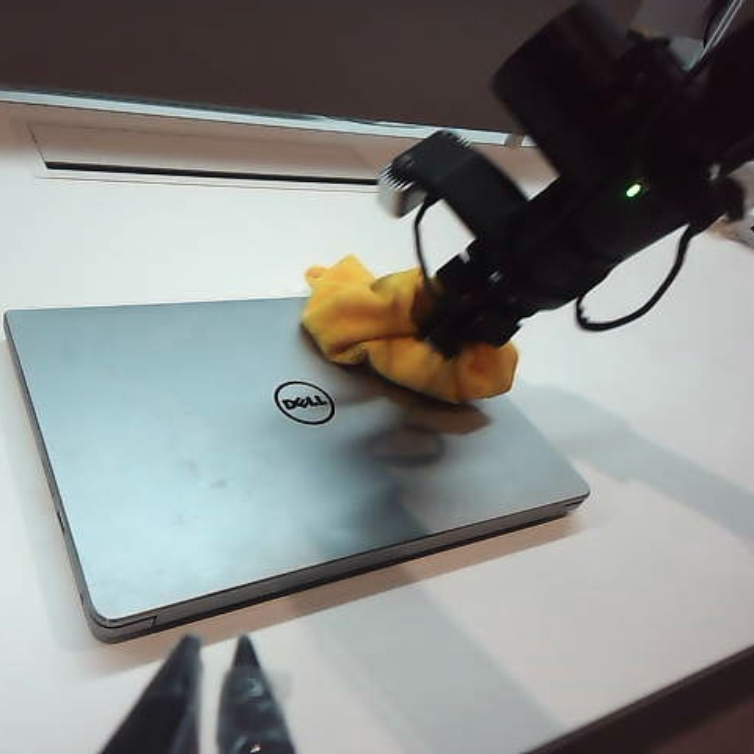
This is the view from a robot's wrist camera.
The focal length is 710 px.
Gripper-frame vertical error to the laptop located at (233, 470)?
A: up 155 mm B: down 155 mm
B
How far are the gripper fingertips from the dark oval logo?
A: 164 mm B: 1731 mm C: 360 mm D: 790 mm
C
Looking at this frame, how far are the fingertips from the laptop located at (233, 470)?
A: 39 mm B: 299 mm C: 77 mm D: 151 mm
B
